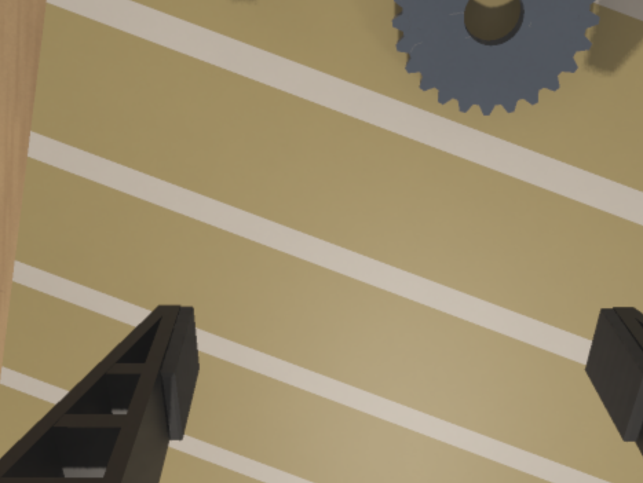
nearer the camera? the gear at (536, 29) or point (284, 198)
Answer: The gear at (536, 29).
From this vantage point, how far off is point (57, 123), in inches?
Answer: 6.6in.
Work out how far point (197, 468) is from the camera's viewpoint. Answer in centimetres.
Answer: 21.2cm.
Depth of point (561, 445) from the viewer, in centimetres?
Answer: 18.6cm.
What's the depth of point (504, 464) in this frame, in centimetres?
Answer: 19.2cm.
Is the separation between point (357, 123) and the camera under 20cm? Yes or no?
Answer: Yes.
